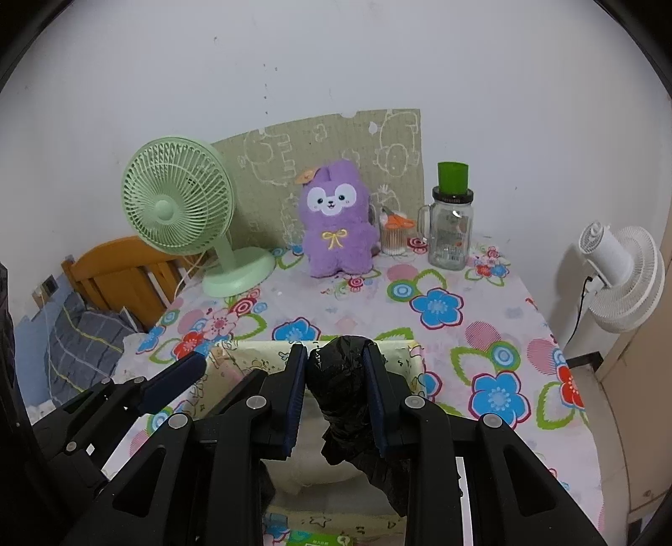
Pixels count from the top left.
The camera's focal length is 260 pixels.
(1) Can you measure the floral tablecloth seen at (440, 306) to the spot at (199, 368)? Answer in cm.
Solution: approximately 33.9cm
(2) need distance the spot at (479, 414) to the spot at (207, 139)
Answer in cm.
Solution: approximately 69.6cm
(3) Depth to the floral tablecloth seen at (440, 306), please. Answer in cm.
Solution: approximately 37.3cm
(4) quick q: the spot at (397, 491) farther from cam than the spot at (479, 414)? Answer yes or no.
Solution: no
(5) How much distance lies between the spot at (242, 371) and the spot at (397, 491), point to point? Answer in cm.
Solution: approximately 20.3cm
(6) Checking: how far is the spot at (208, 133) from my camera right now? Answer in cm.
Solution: approximately 45.8cm
